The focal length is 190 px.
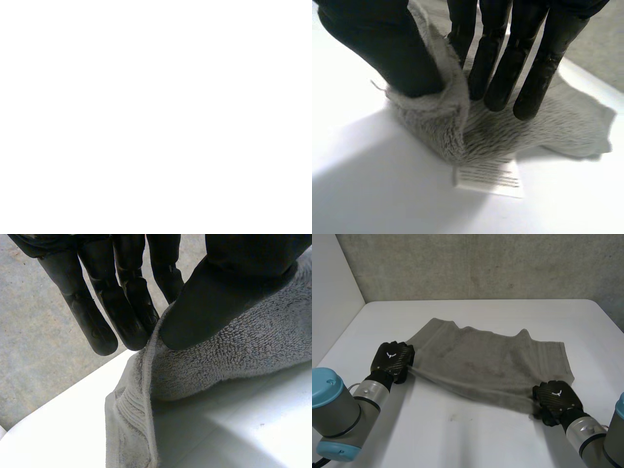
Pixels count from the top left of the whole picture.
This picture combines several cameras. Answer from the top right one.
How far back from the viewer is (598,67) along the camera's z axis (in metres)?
0.618

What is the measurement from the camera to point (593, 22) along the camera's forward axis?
0.587 m

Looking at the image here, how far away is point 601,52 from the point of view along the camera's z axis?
601 mm

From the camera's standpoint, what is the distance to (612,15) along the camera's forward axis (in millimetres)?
558

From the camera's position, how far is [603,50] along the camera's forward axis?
59.7 cm

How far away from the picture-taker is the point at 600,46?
59.7cm

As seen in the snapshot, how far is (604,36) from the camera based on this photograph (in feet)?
1.918

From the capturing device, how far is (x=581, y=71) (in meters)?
0.611

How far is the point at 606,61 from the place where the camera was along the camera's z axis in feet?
1.979
